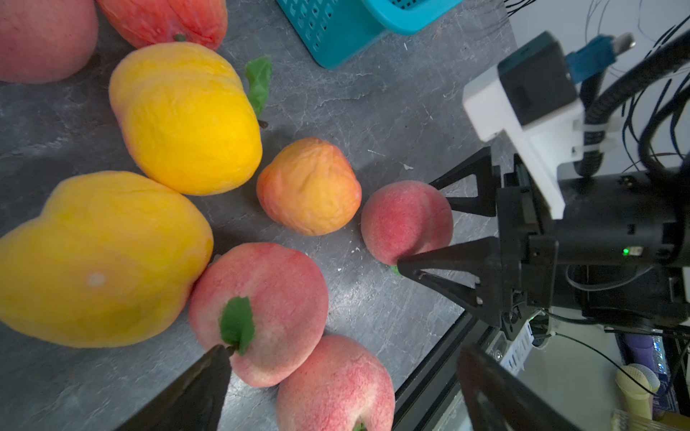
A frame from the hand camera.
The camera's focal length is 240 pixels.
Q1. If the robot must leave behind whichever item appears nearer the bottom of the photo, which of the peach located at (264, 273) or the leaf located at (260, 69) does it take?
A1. the leaf

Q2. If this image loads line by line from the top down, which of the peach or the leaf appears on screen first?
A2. the leaf

